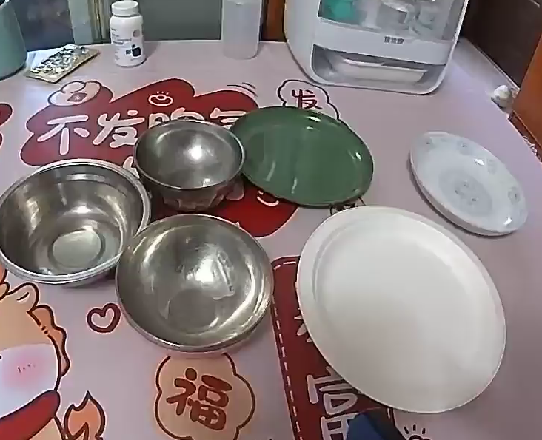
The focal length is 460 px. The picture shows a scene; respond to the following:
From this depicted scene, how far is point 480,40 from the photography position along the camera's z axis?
300.1cm

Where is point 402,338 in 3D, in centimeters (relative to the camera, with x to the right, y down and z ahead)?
(13.0, 10.7, 41.5)

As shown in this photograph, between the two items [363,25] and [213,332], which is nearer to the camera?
[213,332]

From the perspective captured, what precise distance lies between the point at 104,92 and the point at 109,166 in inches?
9.18

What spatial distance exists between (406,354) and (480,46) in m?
3.333

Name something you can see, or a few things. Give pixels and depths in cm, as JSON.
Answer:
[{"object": "squeeze bottle", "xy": [240, 17], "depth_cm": 66.6}, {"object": "pill jar", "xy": [129, 33], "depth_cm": 62.0}, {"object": "green plate", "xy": [301, 155], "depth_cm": 55.6}, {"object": "patterned plate", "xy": [468, 181], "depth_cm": 58.9}, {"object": "big white plate", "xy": [401, 307], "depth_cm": 43.9}]

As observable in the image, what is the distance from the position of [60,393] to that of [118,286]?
10.5 centimetres

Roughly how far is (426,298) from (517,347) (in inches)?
4.84

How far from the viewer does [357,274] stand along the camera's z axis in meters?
0.455

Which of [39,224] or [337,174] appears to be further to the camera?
[337,174]

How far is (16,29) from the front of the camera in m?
0.599

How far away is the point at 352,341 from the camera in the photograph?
402 mm

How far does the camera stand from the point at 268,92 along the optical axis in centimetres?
65.6

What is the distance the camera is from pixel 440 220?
1.763ft

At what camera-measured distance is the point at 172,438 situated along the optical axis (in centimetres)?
31.6

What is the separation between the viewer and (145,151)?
454 mm

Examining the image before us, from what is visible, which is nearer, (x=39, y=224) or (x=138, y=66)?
(x=39, y=224)

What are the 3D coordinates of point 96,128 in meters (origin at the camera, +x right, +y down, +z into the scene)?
(-0.218, -0.123, 0.549)
